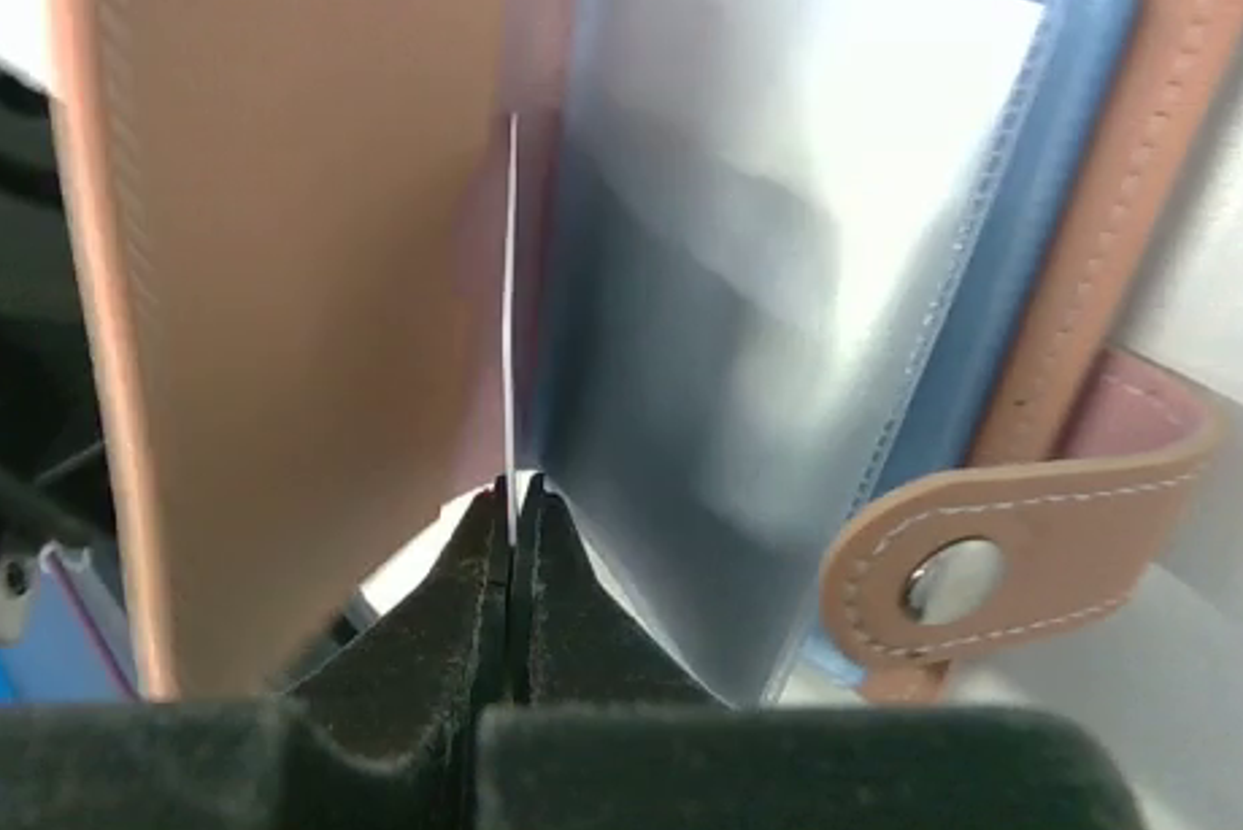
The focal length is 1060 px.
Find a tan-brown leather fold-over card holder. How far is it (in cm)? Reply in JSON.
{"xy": [712, 158], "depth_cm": 13.7}
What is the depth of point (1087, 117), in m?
0.101
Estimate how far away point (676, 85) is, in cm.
13.8
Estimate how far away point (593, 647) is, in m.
0.091
